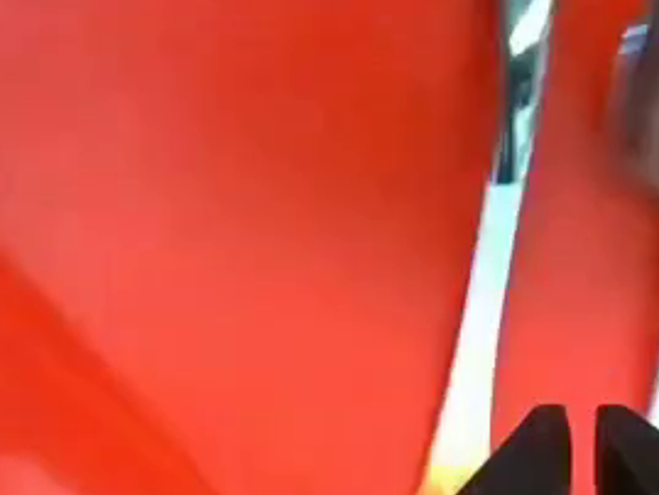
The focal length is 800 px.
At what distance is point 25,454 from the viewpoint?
0.134 m

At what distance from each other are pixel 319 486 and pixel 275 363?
3.2 cm

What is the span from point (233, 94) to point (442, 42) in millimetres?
27

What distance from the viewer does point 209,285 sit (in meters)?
0.120

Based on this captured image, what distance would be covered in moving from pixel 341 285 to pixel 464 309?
0.067 feet

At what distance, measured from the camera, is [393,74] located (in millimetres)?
104

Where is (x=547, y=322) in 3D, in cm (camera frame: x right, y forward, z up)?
(3.7, 13.0, -1.2)

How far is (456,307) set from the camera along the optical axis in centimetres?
12.6

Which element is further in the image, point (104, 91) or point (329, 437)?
point (329, 437)

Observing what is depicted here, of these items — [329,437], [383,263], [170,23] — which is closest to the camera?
[170,23]

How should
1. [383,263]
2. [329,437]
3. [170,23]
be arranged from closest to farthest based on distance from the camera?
1. [170,23]
2. [383,263]
3. [329,437]

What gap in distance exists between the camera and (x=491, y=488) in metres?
0.074

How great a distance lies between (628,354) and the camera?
135 millimetres

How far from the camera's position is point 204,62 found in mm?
102

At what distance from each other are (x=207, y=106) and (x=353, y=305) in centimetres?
3.7

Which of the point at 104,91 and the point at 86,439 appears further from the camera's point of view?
the point at 86,439

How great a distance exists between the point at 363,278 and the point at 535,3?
0.153 ft

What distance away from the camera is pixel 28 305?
0.119 meters

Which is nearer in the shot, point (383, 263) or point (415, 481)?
point (383, 263)

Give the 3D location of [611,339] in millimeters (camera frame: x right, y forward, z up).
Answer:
(49, 133, -16)

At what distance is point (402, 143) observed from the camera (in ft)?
0.360

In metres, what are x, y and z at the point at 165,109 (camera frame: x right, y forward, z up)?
(-0.019, 0.105, 0.017)

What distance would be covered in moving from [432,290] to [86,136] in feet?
0.170
